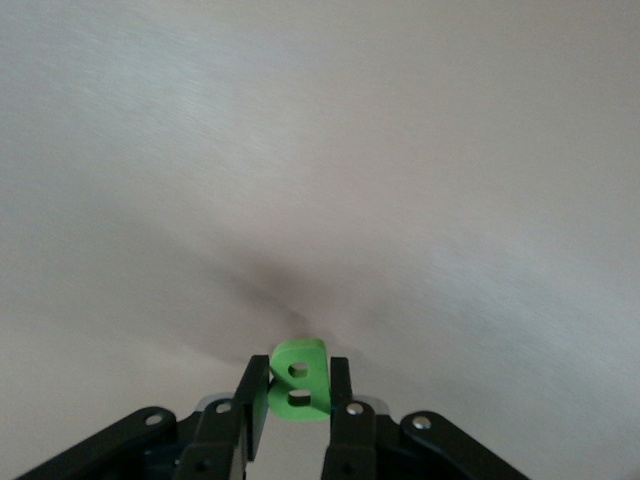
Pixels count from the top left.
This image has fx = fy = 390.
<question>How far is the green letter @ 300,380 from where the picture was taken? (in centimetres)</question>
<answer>14.7 centimeters</answer>
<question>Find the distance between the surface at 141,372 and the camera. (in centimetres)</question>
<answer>17.7 centimeters</answer>
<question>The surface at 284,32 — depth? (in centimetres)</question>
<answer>16.0 centimeters</answer>
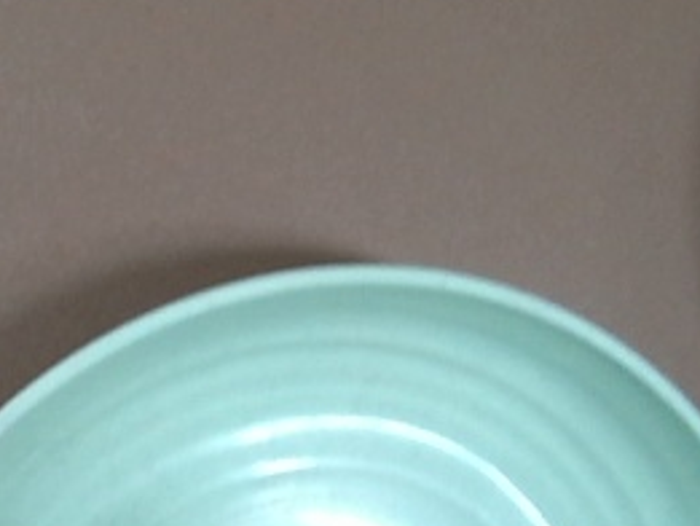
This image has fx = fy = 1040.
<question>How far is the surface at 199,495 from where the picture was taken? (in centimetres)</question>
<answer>19.6 centimeters</answer>
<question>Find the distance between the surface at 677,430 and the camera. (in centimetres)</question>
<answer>21.3 centimeters</answer>
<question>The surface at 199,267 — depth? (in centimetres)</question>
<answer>20.3 centimeters</answer>
